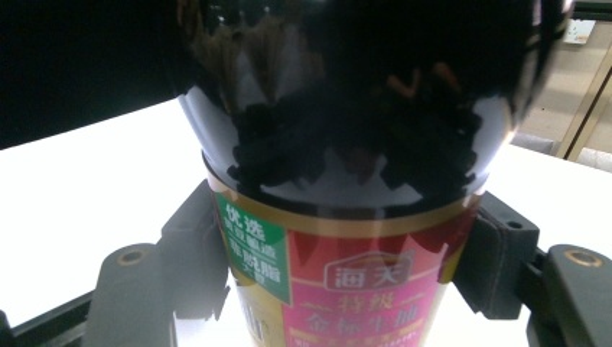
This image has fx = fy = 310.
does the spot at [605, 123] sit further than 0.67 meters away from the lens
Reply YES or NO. YES
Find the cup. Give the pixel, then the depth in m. This photo doesn't show any cup.
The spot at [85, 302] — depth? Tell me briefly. 0.064 meters.
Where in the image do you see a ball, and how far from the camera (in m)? I can't answer that: there isn't a ball in the photo.
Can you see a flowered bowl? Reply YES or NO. NO
